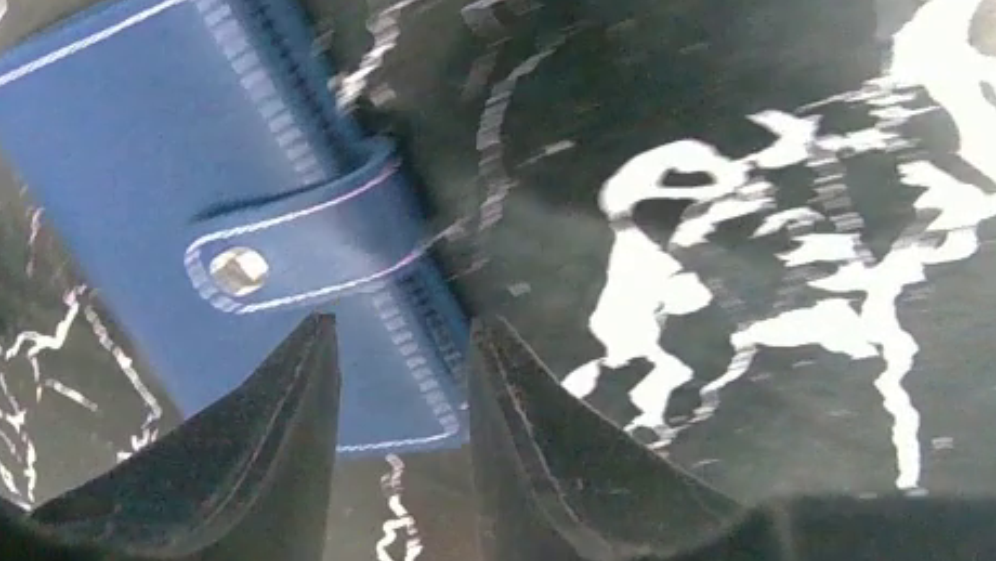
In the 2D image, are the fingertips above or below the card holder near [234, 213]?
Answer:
The fingertips appear below the card holder near [234, 213] in the 2D image.
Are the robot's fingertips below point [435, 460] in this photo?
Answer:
No.
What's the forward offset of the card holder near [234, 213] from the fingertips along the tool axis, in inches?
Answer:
I'd say 1.1in.
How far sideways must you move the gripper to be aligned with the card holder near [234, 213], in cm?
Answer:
Approximately 3.0cm left.
